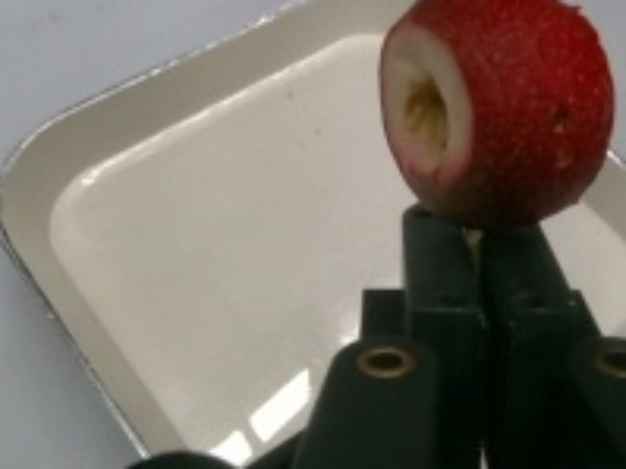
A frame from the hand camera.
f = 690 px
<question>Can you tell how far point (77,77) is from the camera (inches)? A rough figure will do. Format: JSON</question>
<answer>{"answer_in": 9}</answer>
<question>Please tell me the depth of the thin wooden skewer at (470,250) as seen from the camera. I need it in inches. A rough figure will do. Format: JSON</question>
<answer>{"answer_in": 4}</answer>
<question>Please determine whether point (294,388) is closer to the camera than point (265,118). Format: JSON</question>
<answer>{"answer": true}</answer>
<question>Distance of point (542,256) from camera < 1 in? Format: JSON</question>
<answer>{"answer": false}</answer>
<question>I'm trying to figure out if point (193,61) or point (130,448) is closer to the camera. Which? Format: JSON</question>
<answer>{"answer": "point (130,448)"}</answer>
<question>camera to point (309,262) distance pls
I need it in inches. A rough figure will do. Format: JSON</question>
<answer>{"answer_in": 8}</answer>
